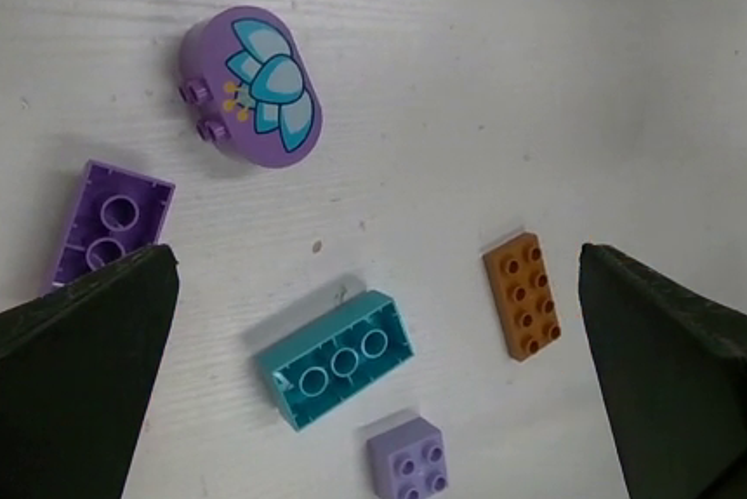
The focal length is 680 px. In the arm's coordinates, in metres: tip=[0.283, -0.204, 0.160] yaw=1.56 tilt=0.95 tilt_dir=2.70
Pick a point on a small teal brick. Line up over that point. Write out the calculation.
Small teal brick: pixel (356, 341)
Spot straight below the gripper: (198, 208)
Offset right in the image ≈ 0.064 m
Offset up in the image ≈ -0.061 m
Image right, in the arm's axes = (cos(yaw), sin(yaw)) = (cos(1.56), sin(1.56)) = (0.011, 1.000)
Image up, in the arm's axes = (-sin(yaw), cos(yaw)) = (-1.000, 0.011)
Move = offset right · image right + offset up · image up = 0.064 · (0.011, 1.000) + (-0.061) · (-1.000, 0.011) = (0.062, 0.063) m
Target = tip + move = (0.283, -0.204) + (0.062, 0.063) = (0.345, -0.141) m
Distance to move = √(0.062² + 0.063²) = 0.088 m
Already lined up (within 0.02 m)? 0.088 ≥ 0.02, so no
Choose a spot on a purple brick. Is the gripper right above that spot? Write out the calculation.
Purple brick: pixel (407, 452)
Spot straight below the gripper: (198, 208)
Offset right in the image ≈ 0.092 m
Offset up in the image ≈ -0.121 m
Image right, in the arm's axes = (cos(yaw), sin(yaw)) = (cos(1.56), sin(1.56)) = (0.011, 1.000)
Image up, in the arm's axes = (-sin(yaw), cos(yaw)) = (-1.000, 0.011)
Move = offset right · image right + offset up · image up = 0.092 · (0.011, 1.000) + (-0.121) · (-1.000, 0.011) = (0.122, 0.091) m
Target = tip + move = (0.283, -0.204) + (0.122, 0.091) = (0.405, -0.113) m
Distance to move = √(0.122² + 0.091²) = 0.152 m
Lined up (within 0.02 m)? 0.152 ≥ 0.02, so no
